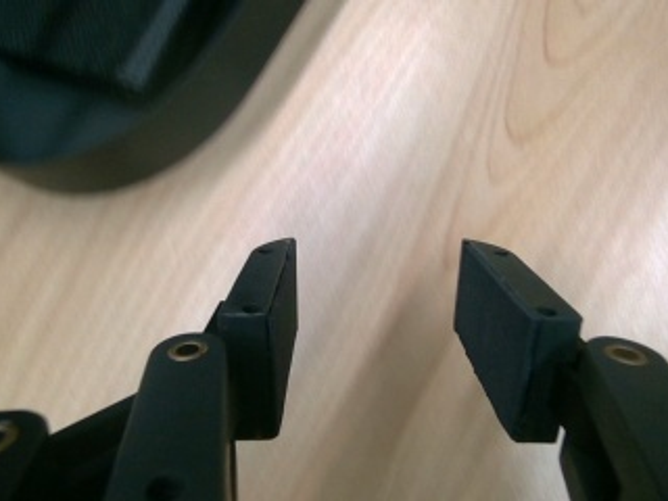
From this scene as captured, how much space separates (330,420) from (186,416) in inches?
3.56

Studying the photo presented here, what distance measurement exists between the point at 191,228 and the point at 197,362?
0.342 ft

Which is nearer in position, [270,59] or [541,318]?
[541,318]

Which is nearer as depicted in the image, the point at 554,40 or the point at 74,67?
the point at 554,40

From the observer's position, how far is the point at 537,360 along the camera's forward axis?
73mm

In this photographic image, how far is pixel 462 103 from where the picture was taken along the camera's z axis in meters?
0.152

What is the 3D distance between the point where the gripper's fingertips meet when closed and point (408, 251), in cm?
3.6

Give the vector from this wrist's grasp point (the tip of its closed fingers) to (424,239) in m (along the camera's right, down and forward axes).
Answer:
(0.019, -0.011, 0.032)

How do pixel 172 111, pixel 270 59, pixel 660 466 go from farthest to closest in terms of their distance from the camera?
pixel 270 59 > pixel 172 111 > pixel 660 466

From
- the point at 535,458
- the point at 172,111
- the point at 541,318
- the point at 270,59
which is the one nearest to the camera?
the point at 541,318

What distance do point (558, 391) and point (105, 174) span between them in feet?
0.507

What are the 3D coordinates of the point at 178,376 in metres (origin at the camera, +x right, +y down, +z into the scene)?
(-0.022, 0.018, 0.064)

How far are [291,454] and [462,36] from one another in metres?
0.150

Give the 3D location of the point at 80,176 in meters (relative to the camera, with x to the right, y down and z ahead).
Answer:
(-0.089, -0.026, 0.158)

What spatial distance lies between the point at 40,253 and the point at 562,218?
18.7 centimetres

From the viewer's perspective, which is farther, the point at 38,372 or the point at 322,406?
the point at 38,372

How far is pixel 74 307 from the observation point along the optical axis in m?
0.166

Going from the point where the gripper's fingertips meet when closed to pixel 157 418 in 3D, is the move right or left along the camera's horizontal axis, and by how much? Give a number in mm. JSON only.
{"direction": "left", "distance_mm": 31}

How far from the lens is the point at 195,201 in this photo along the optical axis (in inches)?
6.51

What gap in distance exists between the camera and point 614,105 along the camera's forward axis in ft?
0.464

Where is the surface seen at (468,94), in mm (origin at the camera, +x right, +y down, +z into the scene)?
(45, -52, 153)

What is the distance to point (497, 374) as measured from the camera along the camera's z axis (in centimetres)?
8.4

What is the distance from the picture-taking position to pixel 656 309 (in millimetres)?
127

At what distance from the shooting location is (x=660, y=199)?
133 mm

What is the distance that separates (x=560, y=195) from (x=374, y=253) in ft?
0.197

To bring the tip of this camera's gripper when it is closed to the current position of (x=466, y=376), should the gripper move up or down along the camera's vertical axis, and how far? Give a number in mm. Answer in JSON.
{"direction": "down", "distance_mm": 30}

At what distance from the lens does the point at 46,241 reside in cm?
17.5
